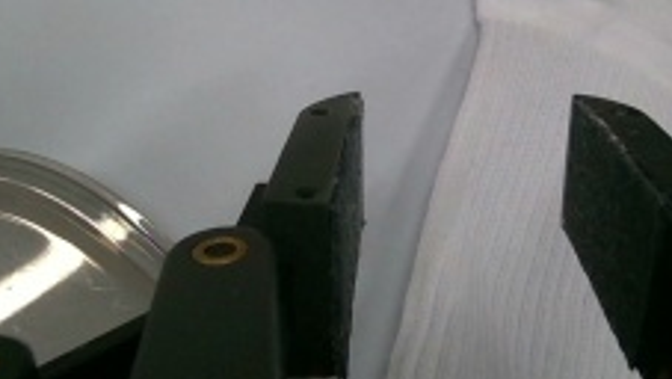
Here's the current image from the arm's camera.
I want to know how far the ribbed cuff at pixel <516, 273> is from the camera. 14.2 cm, roughly.
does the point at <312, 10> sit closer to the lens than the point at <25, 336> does No
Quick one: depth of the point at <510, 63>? Around 15.6 cm.
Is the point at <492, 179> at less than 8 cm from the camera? No
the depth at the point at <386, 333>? Maybe 13.5 cm.
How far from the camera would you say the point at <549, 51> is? Looks like 15.9 cm.
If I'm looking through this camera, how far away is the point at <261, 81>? Depth: 14.6 cm.
